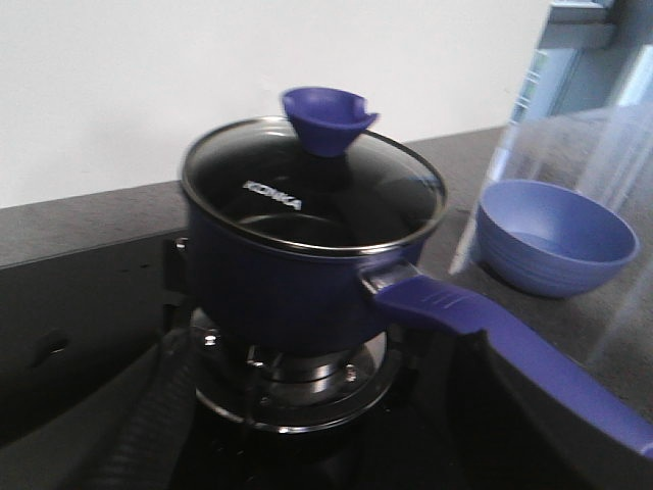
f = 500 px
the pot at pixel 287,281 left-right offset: left: 1.9 cm
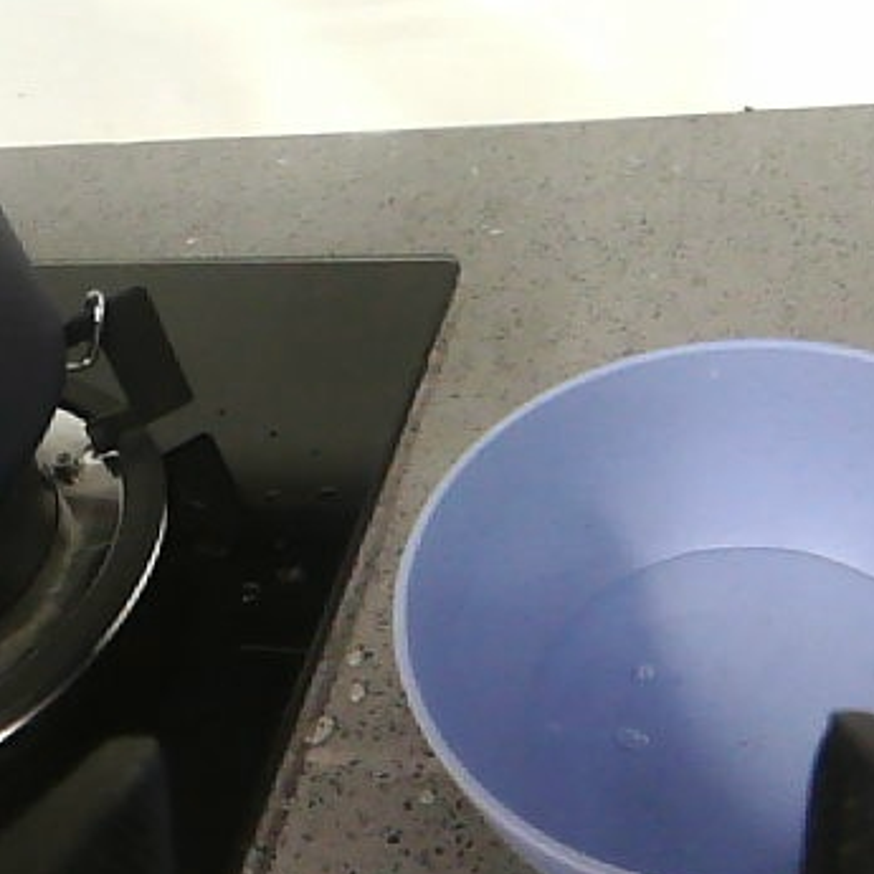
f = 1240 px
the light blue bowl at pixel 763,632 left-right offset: right: 7.2 cm
